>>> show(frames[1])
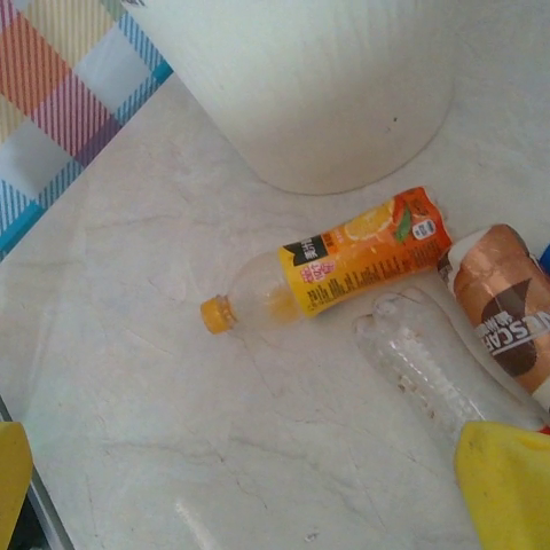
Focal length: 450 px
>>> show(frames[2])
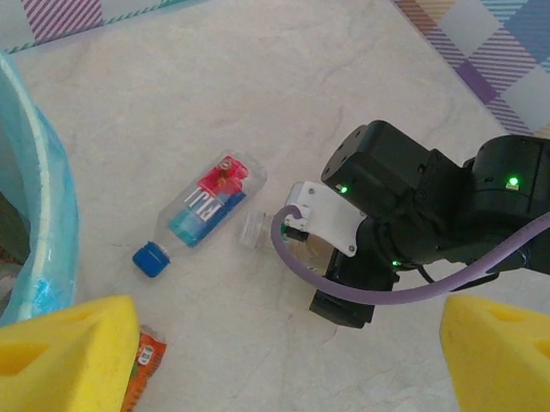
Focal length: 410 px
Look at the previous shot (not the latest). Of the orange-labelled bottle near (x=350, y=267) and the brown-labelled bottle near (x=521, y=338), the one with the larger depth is the orange-labelled bottle.
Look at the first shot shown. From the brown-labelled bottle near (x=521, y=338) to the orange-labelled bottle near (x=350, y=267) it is 11.9cm.
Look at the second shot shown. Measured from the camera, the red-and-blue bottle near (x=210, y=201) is 42.0cm away.
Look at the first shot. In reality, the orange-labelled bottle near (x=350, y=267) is 5.3cm wide.
